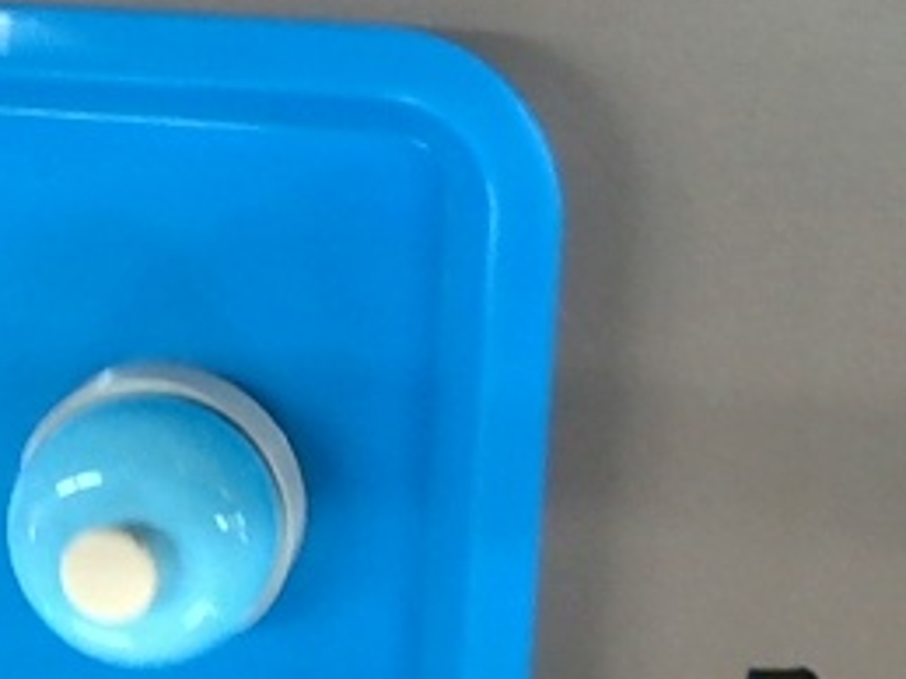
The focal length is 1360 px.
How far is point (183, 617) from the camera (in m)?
0.281
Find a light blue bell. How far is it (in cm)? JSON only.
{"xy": [148, 516], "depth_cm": 27.5}
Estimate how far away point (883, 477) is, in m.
0.297
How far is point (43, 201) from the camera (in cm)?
30.4
